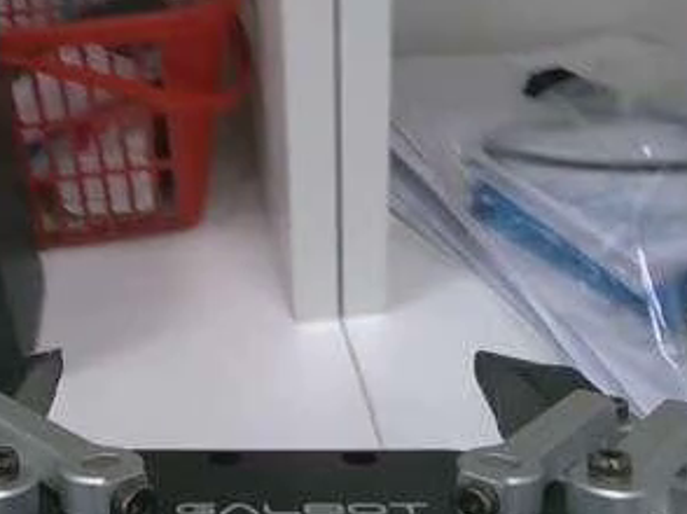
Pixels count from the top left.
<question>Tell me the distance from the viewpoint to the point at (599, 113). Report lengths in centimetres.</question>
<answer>44.2 centimetres</answer>
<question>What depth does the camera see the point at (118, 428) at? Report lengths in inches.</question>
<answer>13.0 inches</answer>
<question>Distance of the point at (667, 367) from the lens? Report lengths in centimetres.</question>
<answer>33.7 centimetres</answer>
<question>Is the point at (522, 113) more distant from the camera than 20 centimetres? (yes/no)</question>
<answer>Yes</answer>
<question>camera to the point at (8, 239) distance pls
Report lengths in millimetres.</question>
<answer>325 millimetres</answer>
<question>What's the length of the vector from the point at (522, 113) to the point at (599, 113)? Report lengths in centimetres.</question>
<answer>3.5 centimetres</answer>
